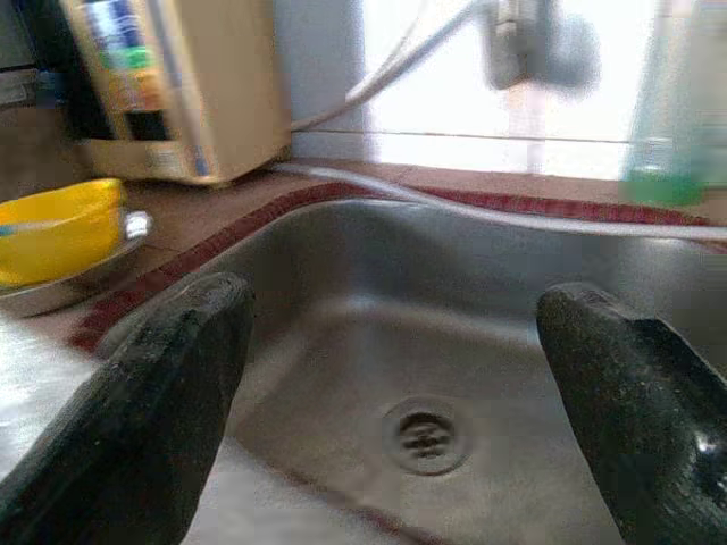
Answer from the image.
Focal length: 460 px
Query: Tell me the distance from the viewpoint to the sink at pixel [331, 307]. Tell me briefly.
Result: 543 mm from the camera.
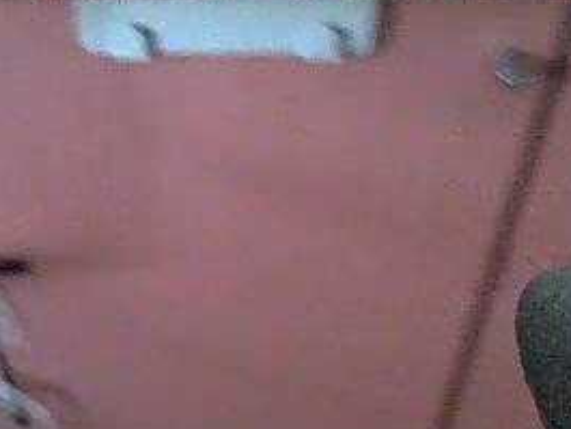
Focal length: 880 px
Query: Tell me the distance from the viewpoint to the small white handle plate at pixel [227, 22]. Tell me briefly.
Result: 434 mm from the camera.
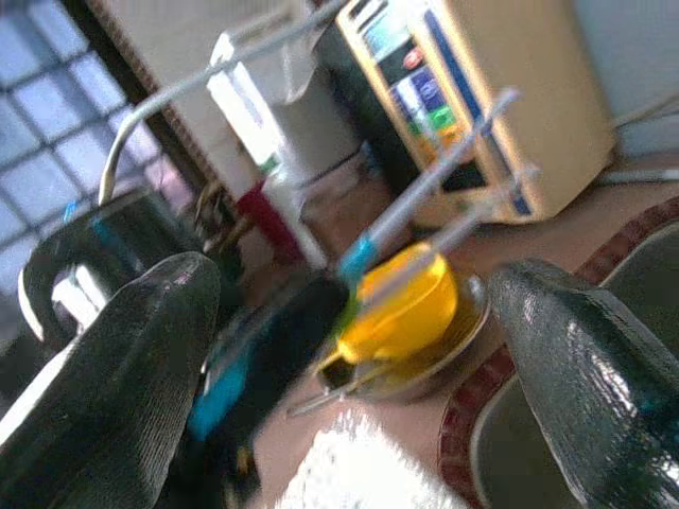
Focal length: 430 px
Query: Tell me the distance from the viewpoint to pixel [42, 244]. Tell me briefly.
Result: 479 mm from the camera.
